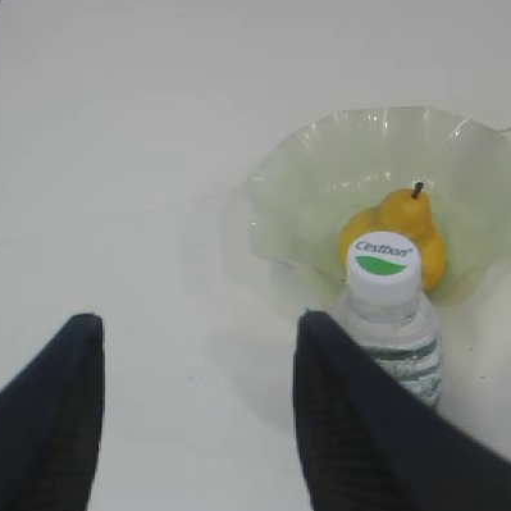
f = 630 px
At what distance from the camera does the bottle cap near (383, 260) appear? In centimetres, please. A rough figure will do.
I'd estimate 28 cm.

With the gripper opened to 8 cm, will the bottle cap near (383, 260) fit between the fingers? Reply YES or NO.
YES

